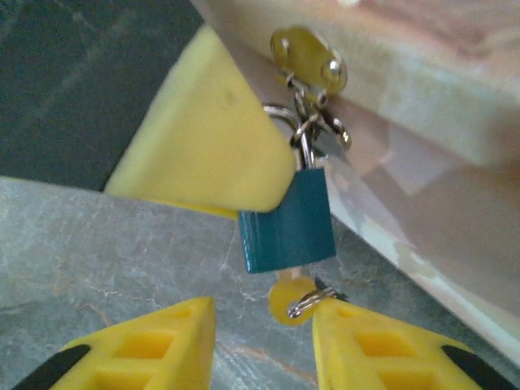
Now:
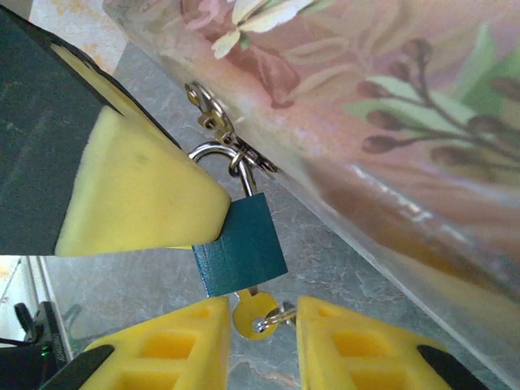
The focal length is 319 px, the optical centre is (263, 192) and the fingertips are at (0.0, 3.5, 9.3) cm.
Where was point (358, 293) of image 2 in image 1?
[336, 274]
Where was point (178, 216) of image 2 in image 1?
[245, 174]
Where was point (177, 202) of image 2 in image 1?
[249, 157]
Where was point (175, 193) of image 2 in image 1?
[250, 146]
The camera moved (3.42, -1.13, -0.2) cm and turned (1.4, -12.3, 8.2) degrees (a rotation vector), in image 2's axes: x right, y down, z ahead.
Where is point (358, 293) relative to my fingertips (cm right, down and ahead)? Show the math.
Same point in image 1: (336, 274)
Lens distortion: small
Without the rotation = (336, 274) rotated by (-1.4, 12.3, -8.2) degrees = (427, 272)
Disparity in x = 427 − 358 = 69 px
Pixels from centre = 427 − 263 = 164 px
Depth = (focal length × move right − pixels from centre × move ahead) / disparity = (319 × 3.42 − 164 × (-0.2)) / 69 = (1090.98 − (-32.8)) / 69 = 1123.78 / 69 = 16.3 cm
Right of the camera = (x − centre x) × depth / focal length = (358 − 263) × 16.3 / 319 = 4.9 cm
Down from the camera = (y − centre y) × depth / focal length = (293 − 192) × 16.3 / 319 = 5.2 cm
Offset = (right, down, depth) − fingertips = (4.9, 5.2, 16.3) − (0.0, 3.5, 9.3) = (4.9, 1.7, 7.0) cm
Between the fingers? no
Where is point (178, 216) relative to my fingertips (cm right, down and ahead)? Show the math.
Same point in image 1: (245, 174)
Lens distortion: small
Without the rotation = (245, 174) rotated by (-1.4, 12.3, -8.2) degrees = (312, 180)
Disparity in x = 312 − 178 = 134 px
Pixels from centre = 312 − 263 = 49 px
Depth = (focal length × move right − pixels from centre × move ahead) / disparity = (319 × 3.42 − 49 × (-0.2)) / 134 = (1090.98 − (-9.8)) / 134 = 1100.78 / 134 = 8.2 cm
Right of the camera = (x − centre x) × depth / focal length = (178 − 263) × 8.2 / 319 = -2.2 cm
Down from the camera = (y − centre y) × depth / focal length = (216 − 192) × 8.2 / 319 = 0.6 cm
Offset = (right, down, depth) − fingertips = (-2.2, 0.6, 8.2) − (0.0, 3.5, 9.3) = (-2.2, -2.9, -1.1) cm
Between the fingers? no
